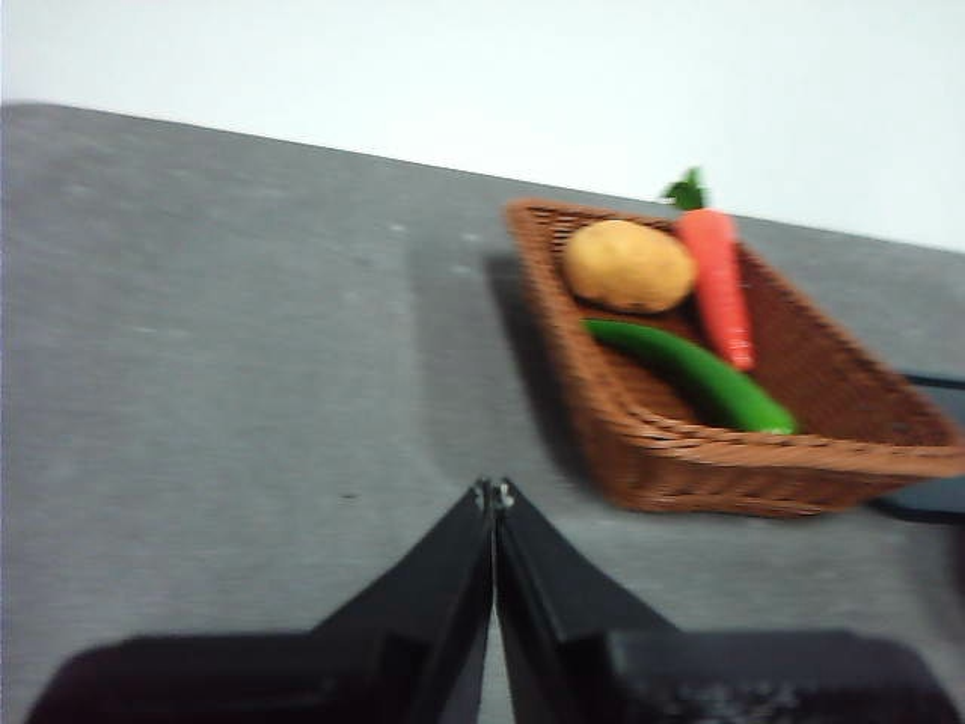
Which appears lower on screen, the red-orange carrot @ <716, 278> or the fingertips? the fingertips
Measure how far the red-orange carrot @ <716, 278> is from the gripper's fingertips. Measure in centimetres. 38.2 centimetres
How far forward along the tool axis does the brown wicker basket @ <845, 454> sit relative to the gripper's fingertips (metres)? 0.145 metres
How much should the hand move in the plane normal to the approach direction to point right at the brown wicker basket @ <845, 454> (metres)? right 0.149 metres, then down 0.067 metres
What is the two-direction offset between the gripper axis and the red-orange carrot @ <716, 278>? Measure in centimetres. right 15.3 centimetres, then down 3.9 centimetres
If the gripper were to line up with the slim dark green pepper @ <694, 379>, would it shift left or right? right
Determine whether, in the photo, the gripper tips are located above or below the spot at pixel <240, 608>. above
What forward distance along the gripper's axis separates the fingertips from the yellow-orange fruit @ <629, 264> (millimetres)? 337 millimetres
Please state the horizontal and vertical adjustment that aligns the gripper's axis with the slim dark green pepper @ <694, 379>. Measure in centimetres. right 11.3 centimetres, then down 7.2 centimetres
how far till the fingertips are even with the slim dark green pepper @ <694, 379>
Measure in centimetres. 24.3 centimetres
